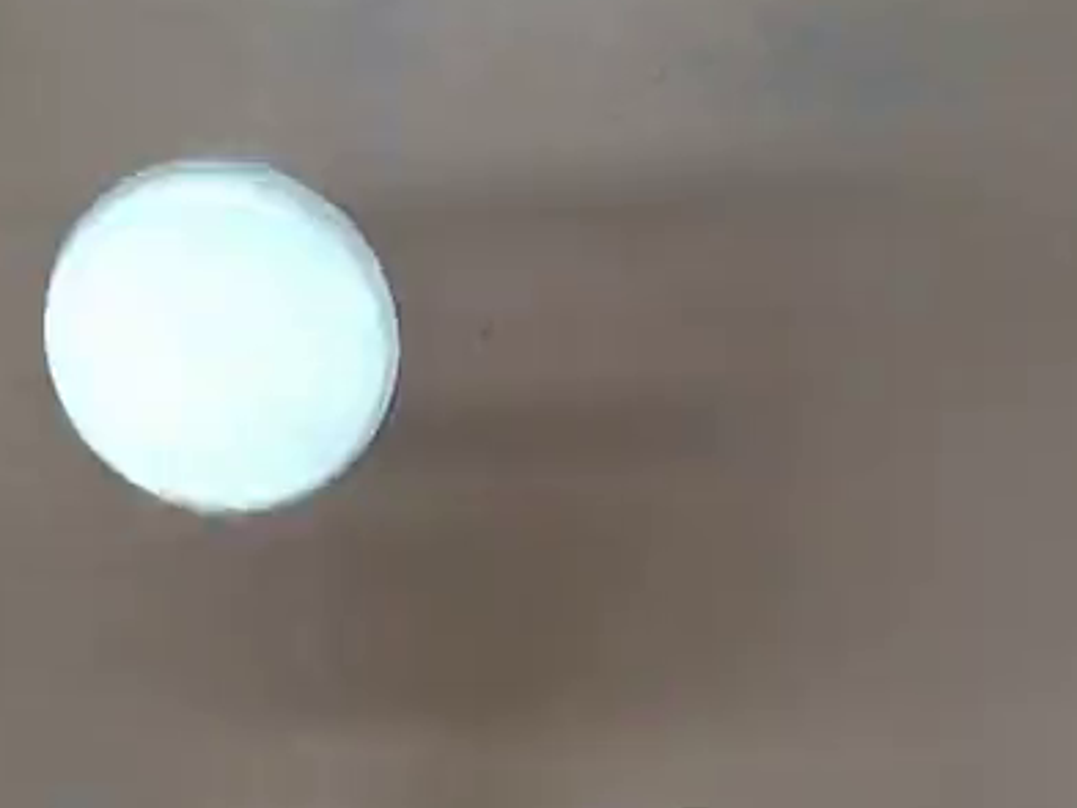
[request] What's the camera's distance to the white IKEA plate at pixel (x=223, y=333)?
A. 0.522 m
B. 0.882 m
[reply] A
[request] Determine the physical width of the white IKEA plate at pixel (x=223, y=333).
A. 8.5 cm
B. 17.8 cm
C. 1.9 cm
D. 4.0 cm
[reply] B
